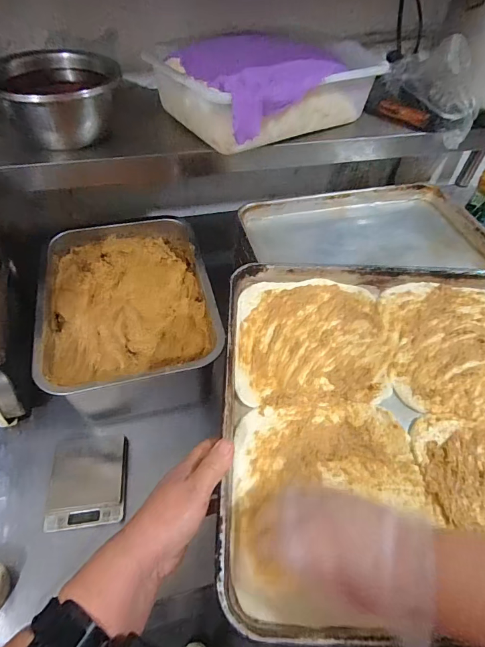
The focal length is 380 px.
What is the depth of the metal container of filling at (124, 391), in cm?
65.9
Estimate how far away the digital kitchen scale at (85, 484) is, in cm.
55.5
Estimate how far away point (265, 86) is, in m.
0.606
